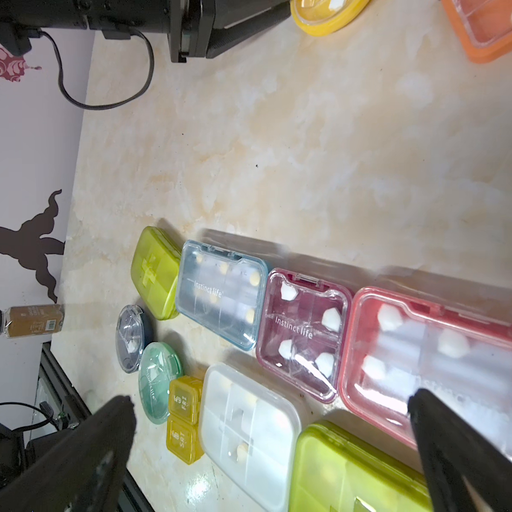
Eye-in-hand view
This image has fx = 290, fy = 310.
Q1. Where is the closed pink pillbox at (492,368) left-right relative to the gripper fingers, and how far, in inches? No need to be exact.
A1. Something like 4 in right.

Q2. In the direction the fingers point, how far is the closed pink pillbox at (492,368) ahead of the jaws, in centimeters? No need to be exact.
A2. Around 3 cm forward.

